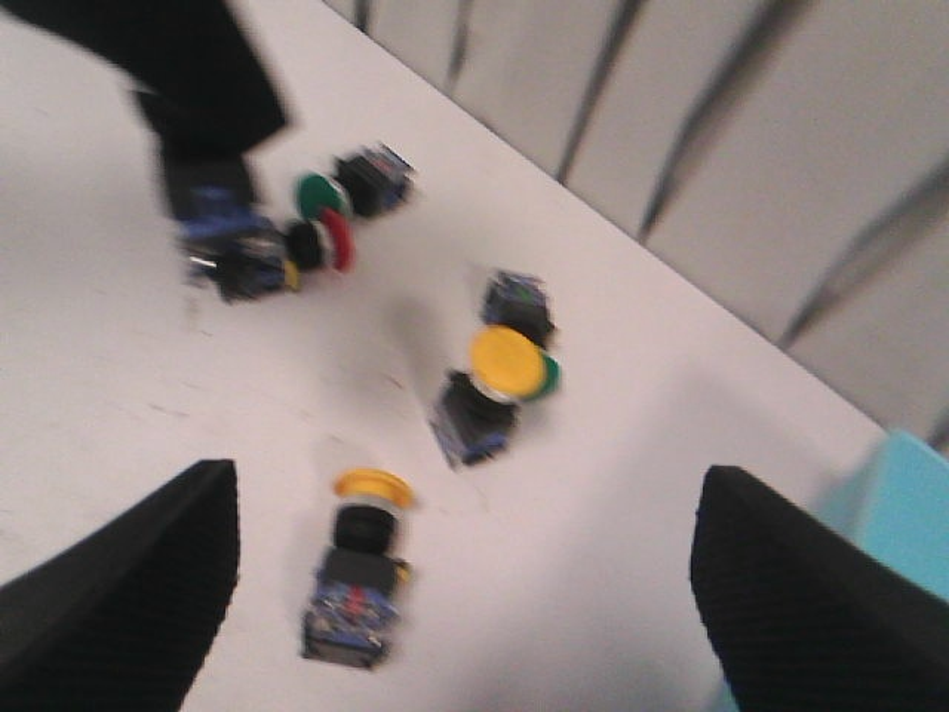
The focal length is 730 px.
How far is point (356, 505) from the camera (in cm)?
33.5
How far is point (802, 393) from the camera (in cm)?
52.8
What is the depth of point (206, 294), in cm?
41.0
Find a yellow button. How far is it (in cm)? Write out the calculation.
Position in the image: (506, 356)
Edges: (471, 343), (543, 379)
Apparent size = √((543 - 471)² + (379 - 343)²) = 80 px
Actual size ≈ 3.9 cm
Distance from the camera = focal length × actual size / apparent size = 730 × 3.9 / 80 = 35.6 cm
